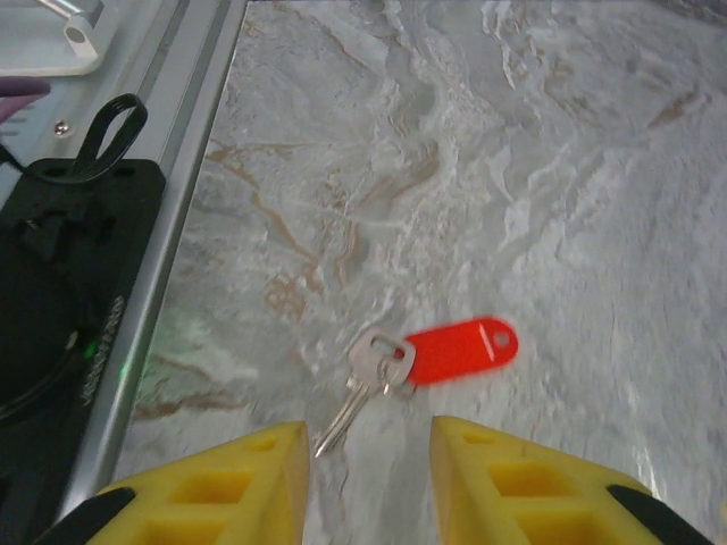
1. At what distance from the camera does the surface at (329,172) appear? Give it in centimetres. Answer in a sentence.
Measured from the camera, the surface at (329,172) is 22.7 cm away.
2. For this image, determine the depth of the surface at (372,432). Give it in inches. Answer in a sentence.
The surface at (372,432) is at a depth of 6.4 in.
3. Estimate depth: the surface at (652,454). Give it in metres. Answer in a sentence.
The surface at (652,454) has a depth from the camera of 0.155 m.
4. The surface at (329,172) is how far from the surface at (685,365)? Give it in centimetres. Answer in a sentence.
The vector from the surface at (685,365) to the surface at (329,172) has a length of 17.7 cm.
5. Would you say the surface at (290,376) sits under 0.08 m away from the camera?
Nope.
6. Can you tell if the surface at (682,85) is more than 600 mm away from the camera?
Nope.
